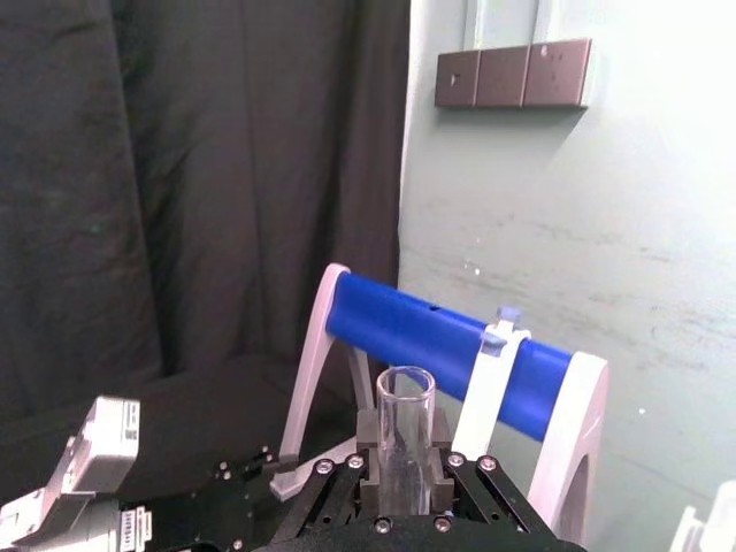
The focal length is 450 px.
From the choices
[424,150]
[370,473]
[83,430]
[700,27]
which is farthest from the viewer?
[424,150]

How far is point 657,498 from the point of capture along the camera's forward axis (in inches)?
27.95

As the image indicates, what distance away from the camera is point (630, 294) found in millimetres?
680

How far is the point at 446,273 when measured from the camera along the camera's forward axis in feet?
3.055

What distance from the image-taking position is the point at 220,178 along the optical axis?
0.754 meters

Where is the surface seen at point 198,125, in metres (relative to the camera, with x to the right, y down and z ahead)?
(-0.266, -0.237, 0.709)

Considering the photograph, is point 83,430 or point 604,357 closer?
point 83,430

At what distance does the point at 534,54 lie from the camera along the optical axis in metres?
0.680

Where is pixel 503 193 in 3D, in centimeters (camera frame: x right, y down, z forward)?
(24.2, -14.8, 80.5)

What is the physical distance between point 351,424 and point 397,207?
18.36 inches

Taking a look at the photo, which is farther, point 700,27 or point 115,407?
point 700,27

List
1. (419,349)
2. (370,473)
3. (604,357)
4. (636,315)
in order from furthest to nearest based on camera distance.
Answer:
(604,357), (636,315), (419,349), (370,473)

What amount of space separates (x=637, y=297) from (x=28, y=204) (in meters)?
0.863

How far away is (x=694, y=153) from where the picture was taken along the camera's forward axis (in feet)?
1.942

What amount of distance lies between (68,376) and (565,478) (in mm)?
703

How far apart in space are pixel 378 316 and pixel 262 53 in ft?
1.684

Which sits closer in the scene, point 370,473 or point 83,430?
point 370,473

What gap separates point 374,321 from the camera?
464 millimetres

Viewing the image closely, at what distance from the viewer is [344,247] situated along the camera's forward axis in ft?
3.011

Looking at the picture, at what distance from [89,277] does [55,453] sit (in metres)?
0.245

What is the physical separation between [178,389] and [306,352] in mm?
357

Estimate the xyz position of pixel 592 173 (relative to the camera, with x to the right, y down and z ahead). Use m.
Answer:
(0.345, -0.159, 0.689)

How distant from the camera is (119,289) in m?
0.694
